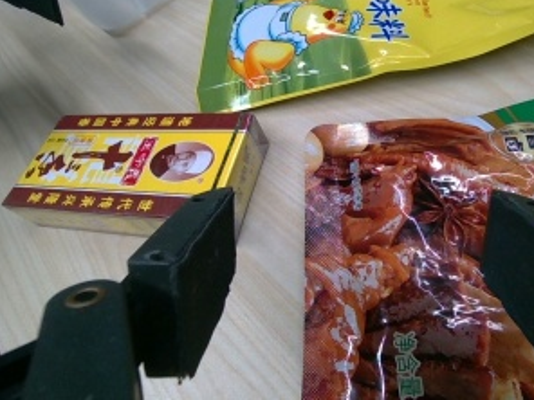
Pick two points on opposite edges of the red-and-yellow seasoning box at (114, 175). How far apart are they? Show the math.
Actual size ≈ 12.3 cm
Edge pixels: (20, 177), (258, 172)
Size in the image = √((258 - 20)² + (177 - 172)²) = 238 px
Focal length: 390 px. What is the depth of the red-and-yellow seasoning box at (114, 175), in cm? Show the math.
Distance from the camera = focal length × actual size / size in the image = 390 × 12.3 / 238 = 20.2 cm
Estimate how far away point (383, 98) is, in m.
0.20
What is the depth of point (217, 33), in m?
0.24
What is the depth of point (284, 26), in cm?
22.2
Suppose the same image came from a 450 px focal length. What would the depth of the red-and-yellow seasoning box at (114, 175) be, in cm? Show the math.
Distance from the camera = focal length × actual size / size in the image = 450 × 12.3 / 238 = 23.3 cm
